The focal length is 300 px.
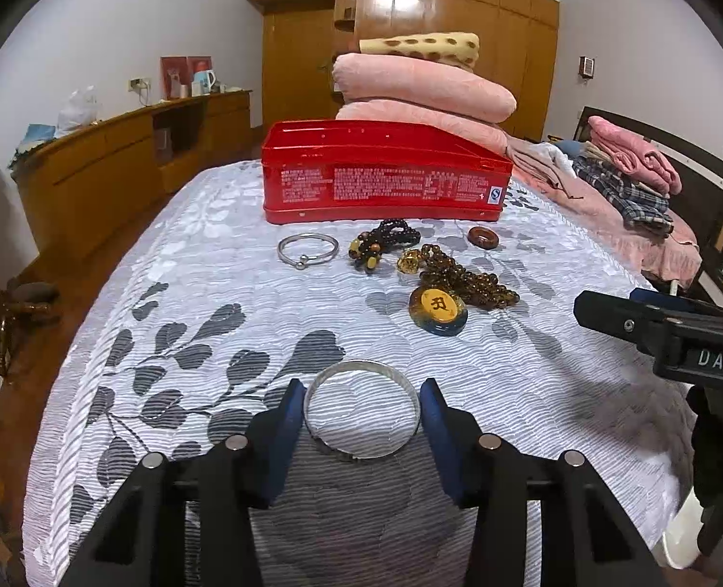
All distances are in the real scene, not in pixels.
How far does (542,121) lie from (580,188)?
2804 millimetres

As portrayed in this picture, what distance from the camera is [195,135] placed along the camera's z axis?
1778 millimetres

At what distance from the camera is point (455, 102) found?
83.0cm

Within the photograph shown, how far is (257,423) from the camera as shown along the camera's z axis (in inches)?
3.16

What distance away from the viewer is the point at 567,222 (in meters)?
0.34

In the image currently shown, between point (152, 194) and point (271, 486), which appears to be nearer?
point (271, 486)

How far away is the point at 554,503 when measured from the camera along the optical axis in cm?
4.7

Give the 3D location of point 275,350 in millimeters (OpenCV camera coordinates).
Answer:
(-43, 28, 142)

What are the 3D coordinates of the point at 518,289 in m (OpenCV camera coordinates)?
(0.117, -0.004, 0.200)

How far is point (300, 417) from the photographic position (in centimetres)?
10.9

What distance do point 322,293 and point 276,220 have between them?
107 mm

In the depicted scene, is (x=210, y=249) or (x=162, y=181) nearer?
(x=210, y=249)

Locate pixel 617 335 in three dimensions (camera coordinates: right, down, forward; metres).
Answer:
(0.120, 0.017, 0.100)

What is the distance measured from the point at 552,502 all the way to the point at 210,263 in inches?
9.03

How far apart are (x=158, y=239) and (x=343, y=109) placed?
0.95 m

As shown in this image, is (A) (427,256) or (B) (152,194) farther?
(B) (152,194)

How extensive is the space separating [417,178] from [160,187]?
1839 millimetres

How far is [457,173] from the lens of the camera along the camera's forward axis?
25.3cm

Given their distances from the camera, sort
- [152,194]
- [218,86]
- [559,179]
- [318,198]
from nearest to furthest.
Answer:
[318,198]
[559,179]
[152,194]
[218,86]

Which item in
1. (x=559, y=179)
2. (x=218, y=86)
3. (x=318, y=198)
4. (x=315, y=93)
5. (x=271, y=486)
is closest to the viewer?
(x=271, y=486)

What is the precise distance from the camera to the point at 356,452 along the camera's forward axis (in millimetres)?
104

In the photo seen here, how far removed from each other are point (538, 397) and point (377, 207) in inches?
7.95

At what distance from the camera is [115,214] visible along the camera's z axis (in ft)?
3.70
